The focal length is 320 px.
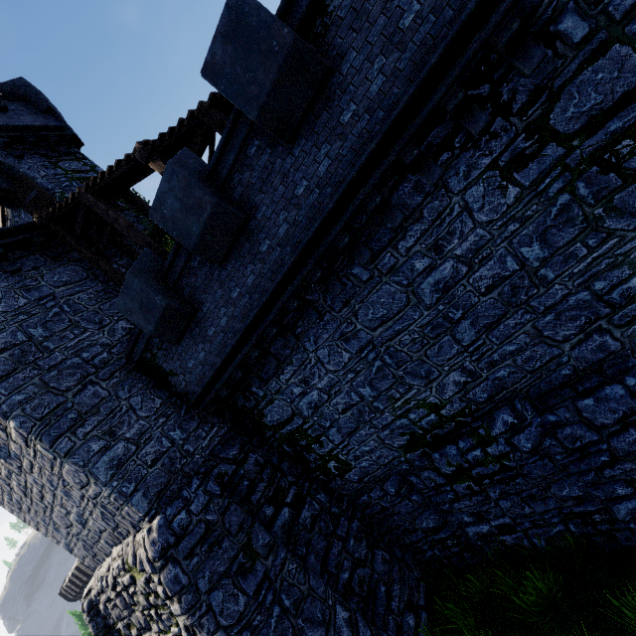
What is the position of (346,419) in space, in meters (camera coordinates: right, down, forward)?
(0.83, 2.98, 9.30)

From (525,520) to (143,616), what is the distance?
11629 mm

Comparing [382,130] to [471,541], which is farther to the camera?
[471,541]

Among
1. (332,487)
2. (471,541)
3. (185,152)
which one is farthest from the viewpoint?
(332,487)

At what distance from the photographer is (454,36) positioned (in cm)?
470

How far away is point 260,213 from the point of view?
6738mm

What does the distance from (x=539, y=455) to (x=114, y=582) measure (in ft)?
42.7

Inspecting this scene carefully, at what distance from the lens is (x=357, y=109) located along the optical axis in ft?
17.9

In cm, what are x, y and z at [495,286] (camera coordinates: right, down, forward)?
(367, -65, 658)

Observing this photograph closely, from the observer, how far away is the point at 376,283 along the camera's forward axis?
725 cm

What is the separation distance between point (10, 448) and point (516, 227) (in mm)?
13849

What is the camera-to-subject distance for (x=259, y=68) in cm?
513

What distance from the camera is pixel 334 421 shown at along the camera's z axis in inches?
372

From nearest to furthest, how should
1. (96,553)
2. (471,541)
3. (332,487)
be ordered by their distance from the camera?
(471,541) → (332,487) → (96,553)

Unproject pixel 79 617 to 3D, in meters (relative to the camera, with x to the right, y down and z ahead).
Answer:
(-32.74, 41.04, 43.56)

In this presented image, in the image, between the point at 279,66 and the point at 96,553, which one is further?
the point at 96,553

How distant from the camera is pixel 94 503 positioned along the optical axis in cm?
893

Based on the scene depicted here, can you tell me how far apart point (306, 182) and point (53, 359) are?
8.65 metres

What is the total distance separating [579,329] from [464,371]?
239 cm

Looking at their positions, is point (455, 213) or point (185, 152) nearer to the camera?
point (455, 213)

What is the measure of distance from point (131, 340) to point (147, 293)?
361 centimetres

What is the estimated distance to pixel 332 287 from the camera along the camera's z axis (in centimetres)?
741

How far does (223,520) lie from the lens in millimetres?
7949
